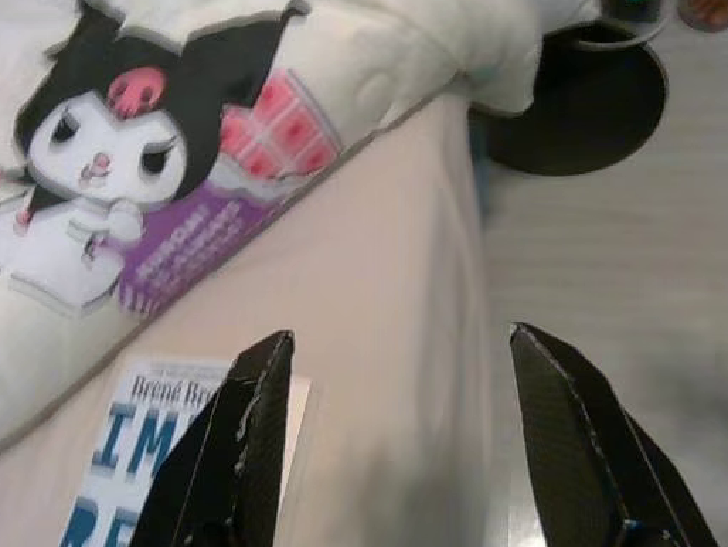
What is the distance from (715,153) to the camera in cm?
86.3

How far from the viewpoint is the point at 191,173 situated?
361mm

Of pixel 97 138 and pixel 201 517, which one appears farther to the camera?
pixel 97 138

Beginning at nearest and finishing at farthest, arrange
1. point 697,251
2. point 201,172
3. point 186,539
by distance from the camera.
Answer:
point 186,539
point 201,172
point 697,251

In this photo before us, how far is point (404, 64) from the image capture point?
0.412 m

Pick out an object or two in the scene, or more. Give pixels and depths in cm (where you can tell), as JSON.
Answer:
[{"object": "bare beige mattress", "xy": [381, 329]}, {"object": "black-eared cartoon character", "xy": [112, 143], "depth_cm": 36.7}]

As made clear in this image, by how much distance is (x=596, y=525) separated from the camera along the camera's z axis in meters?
0.076

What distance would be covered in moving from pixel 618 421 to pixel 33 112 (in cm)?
45.0

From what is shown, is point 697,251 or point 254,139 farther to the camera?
point 697,251

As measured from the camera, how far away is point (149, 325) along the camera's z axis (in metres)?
0.408

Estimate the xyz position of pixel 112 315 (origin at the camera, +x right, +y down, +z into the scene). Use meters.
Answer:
(-0.168, 0.028, 0.383)

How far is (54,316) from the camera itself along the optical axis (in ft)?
1.219

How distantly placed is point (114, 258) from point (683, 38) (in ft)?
3.015

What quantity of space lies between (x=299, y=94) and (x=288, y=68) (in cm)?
1.7

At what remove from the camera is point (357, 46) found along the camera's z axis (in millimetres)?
383

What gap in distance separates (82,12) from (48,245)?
0.643ft

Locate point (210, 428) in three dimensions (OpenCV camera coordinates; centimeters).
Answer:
(-2.2, 2.2, 8.4)

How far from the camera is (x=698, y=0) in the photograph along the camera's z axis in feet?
2.965
